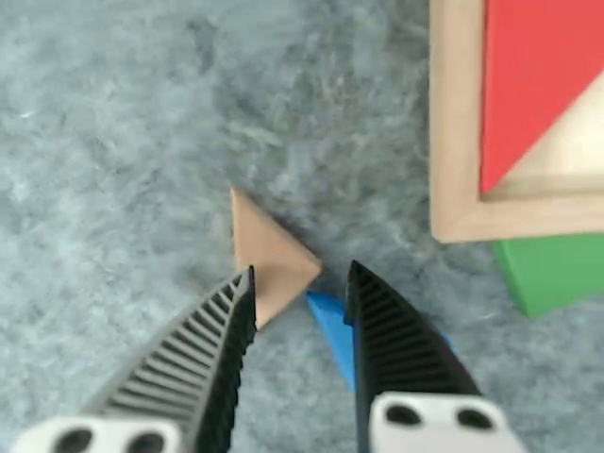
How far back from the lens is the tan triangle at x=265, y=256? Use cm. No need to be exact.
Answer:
12
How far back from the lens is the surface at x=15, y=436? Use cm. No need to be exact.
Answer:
15
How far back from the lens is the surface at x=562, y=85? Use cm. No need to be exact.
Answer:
11
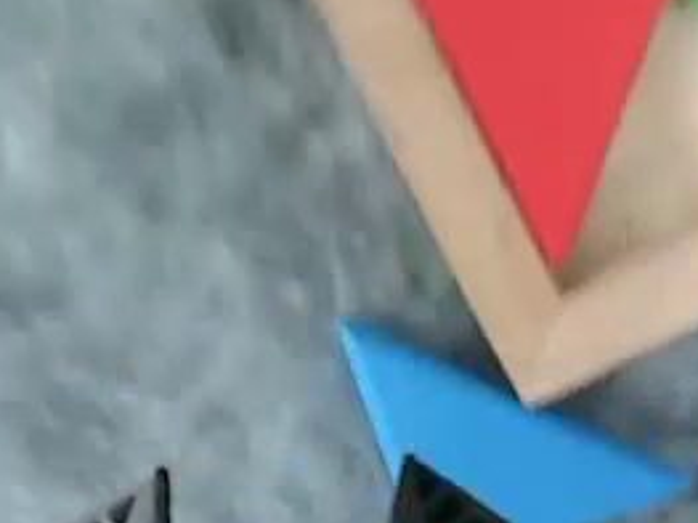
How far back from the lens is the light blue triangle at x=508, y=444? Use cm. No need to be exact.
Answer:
15
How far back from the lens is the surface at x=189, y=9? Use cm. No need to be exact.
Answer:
15
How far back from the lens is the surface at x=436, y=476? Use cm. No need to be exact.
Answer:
12
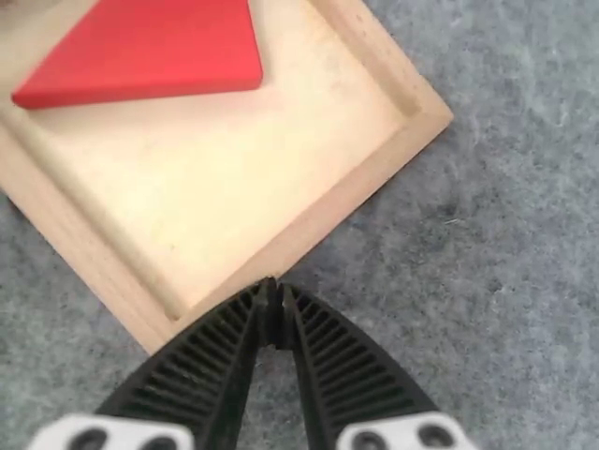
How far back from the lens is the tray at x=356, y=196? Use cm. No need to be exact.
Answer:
14
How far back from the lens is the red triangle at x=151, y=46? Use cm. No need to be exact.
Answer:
13
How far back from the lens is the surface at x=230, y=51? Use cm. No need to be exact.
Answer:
13
